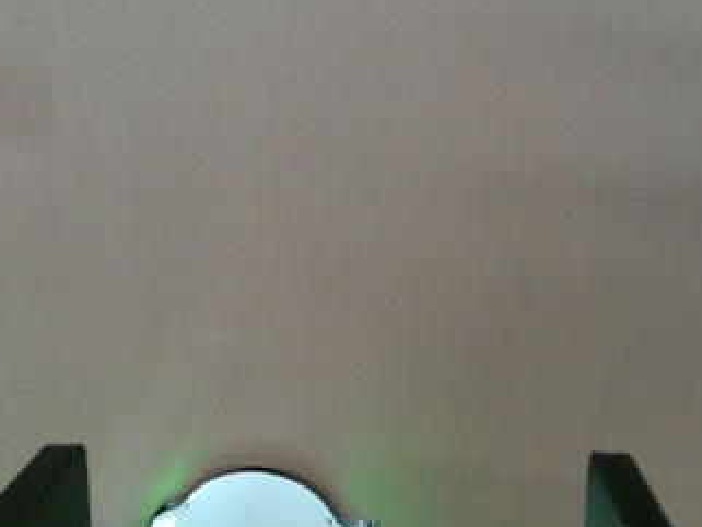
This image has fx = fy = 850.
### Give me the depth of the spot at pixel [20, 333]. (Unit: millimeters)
718 millimeters.

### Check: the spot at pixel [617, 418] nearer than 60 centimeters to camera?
No.

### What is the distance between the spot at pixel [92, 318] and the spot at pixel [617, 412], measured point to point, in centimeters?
43.9 centimeters.

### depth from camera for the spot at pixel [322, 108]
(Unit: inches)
24.2 inches.

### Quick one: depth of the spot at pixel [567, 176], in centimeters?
62.5 centimeters.

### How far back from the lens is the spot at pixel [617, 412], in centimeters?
71.1 centimeters.

